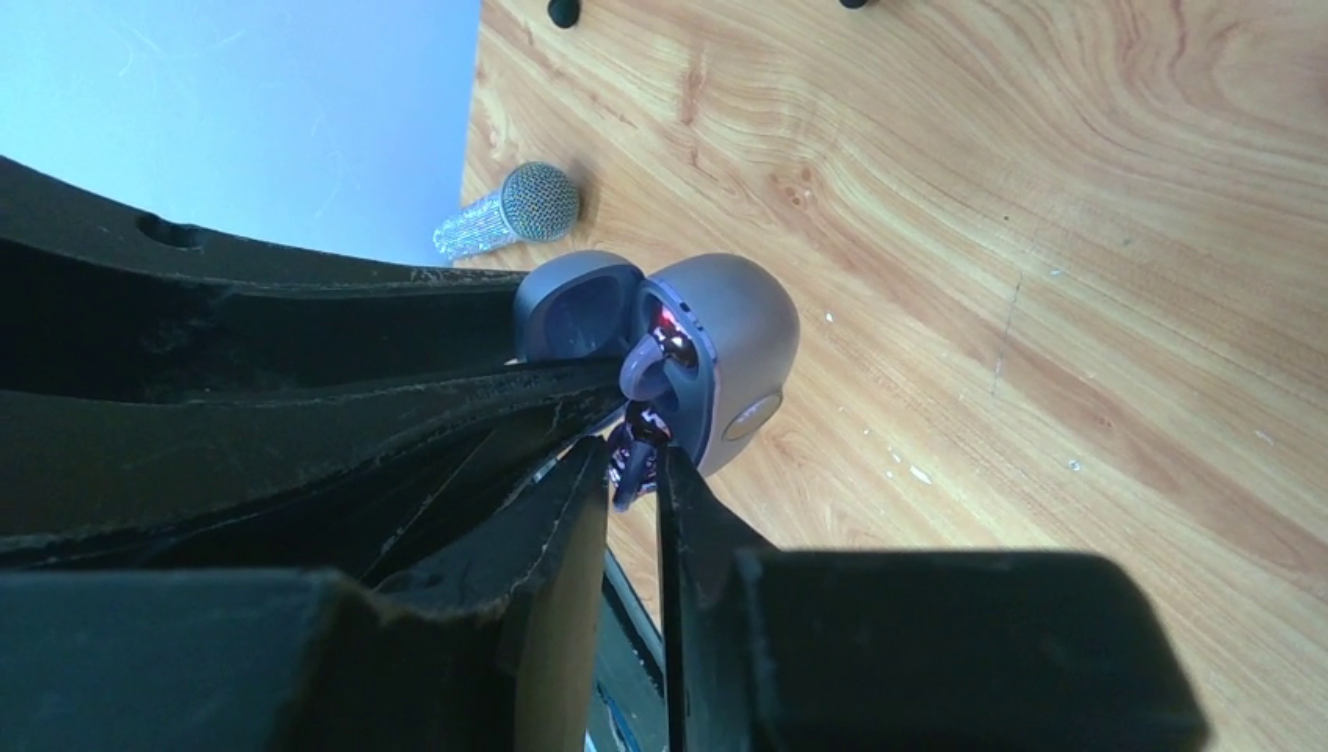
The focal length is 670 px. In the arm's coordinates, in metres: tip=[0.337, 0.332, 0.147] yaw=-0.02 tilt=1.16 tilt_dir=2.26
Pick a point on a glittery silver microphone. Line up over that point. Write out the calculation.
Glittery silver microphone: pixel (528, 212)
Spot straight below the gripper: (973, 400)
Gap right in the image ≈ -0.270 m
Gap up in the image ≈ 0.088 m
Image right, in the arm's axes = (cos(yaw), sin(yaw)) = (cos(-0.02), sin(-0.02)) = (1.000, -0.020)
Image up, in the arm's axes = (-sin(yaw), cos(yaw)) = (0.020, 1.000)
Move = gap right × image right + gap up × image up = -0.270 × (1.000, -0.020) + 0.088 × (0.020, 1.000) = (-0.268, 0.093) m
New position = tip + move = (0.337, 0.332) + (-0.268, 0.093) = (0.069, 0.425) m
Length of the move = √((-0.268)² + 0.093²) = 0.284 m
Already lined up (within 0.02 m)? 0.284 ≥ 0.02, so no
